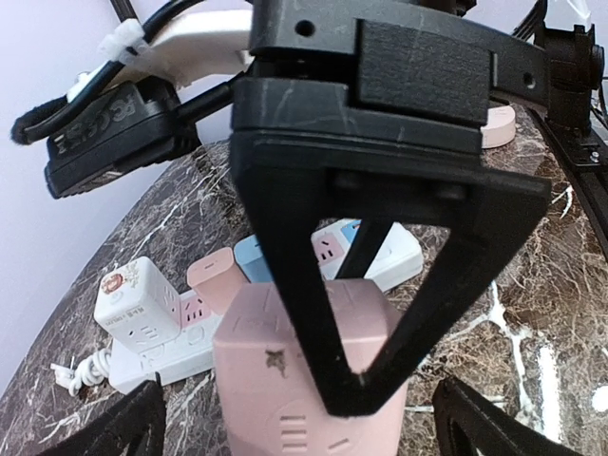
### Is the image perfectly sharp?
No, the picture looks somewhat soft and grainy, with little fine detail.

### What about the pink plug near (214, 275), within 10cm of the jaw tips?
No

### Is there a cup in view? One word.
No

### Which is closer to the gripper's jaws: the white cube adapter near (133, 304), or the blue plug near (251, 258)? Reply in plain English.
Should be the blue plug.

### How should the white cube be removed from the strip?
Grip it firmly by its sides and pull it straight out while keeping the strip steady.

